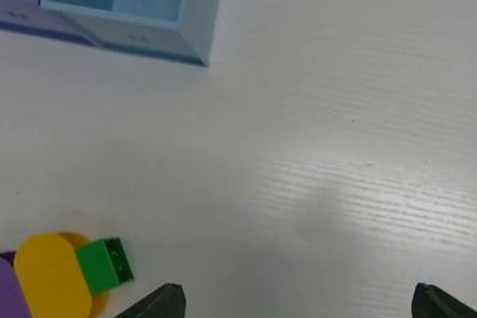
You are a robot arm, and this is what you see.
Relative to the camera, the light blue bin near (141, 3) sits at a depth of 0.323 m.
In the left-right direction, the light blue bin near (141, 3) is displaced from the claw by 0.103 m to the left.
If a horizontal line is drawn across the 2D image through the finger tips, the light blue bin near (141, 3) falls above it.
